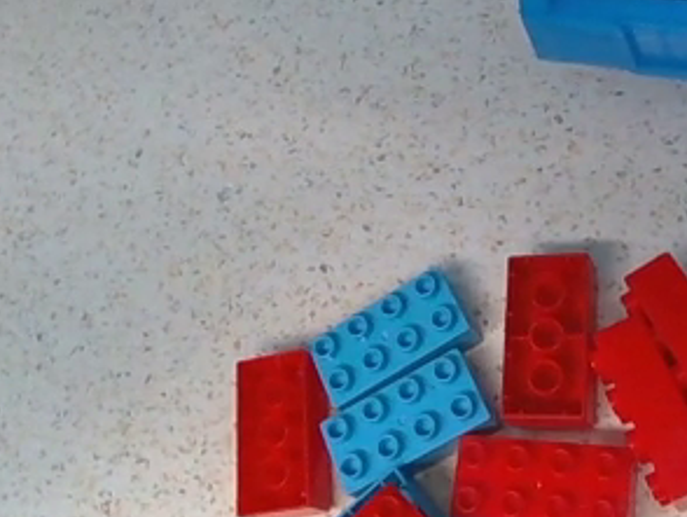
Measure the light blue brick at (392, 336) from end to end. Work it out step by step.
True span ≈ 6.3 cm
Endpoints: (320, 373), (458, 304)
Span in pixels = √((458 - 320)² + (373 - 304)²) = 154 px
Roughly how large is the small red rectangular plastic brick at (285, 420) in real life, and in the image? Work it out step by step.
True span ≈ 6.5 cm
Endpoints: (285, 352), (285, 515)
Span in pixels = 515 - 352 = 163 px
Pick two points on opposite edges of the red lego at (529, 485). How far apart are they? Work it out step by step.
True span ≈ 6.4 cm
Endpoints: (455, 479), (635, 494)
Span in pixels = √((635 - 455)² + (494 - 479)²) = 181 px
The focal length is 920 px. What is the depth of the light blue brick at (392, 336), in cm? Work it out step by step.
Depth = focal length · true span / span in pixels = 920 · 6.3 / 154 = 37.6 cm
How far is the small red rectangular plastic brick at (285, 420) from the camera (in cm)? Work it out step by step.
Depth = focal length · true span / span in pixels = 920 · 6.5 / 163 = 36.7 cm
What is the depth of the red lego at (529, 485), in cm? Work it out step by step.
Depth = focal length · true span / span in pixels = 920 · 6.4 / 181 = 32.5 cm
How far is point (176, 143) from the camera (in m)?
0.473
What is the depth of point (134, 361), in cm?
42.8
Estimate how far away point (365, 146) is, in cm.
43.2
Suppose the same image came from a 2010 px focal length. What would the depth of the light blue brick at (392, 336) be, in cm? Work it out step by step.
Depth = focal length · true span / span in pixels = 2010 · 6.3 / 154 = 82.2 cm
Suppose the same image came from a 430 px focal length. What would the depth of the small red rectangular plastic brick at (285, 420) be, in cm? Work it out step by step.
Depth = focal length · true span / span in pixels = 430 · 6.5 / 163 = 17.1 cm
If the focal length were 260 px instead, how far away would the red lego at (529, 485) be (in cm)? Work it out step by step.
Depth = focal length · true span / span in pixels = 260 · 6.4 / 181 = 9.2 cm
